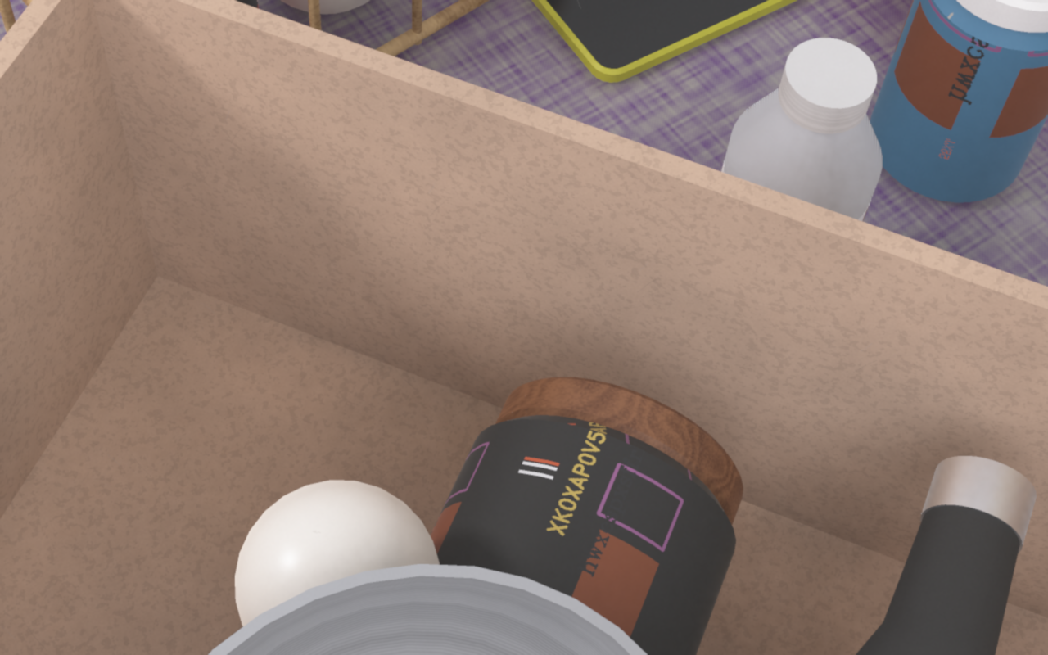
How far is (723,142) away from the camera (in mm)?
700

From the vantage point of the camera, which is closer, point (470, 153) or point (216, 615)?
point (470, 153)

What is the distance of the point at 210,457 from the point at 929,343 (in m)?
0.263

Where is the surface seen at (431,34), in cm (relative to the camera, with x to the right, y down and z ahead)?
(-4.0, -12.6, 71.9)

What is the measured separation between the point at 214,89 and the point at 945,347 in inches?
9.44

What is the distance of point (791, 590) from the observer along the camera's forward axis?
59.0 centimetres

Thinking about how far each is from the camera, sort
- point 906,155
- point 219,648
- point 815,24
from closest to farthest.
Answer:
point 219,648 < point 906,155 < point 815,24

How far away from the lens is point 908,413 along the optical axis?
523 millimetres

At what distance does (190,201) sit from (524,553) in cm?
19.8

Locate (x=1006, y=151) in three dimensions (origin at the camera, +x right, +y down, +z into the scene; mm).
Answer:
(190, -69, 658)

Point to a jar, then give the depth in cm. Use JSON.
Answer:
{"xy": [600, 507], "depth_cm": 48.3}

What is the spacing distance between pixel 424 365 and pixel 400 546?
18.0 cm

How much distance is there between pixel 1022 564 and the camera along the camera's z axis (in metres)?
0.568

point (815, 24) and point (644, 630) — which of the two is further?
point (815, 24)

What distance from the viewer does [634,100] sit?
710 mm

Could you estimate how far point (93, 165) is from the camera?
55.9 centimetres

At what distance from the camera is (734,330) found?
524mm

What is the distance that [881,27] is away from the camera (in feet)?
2.428
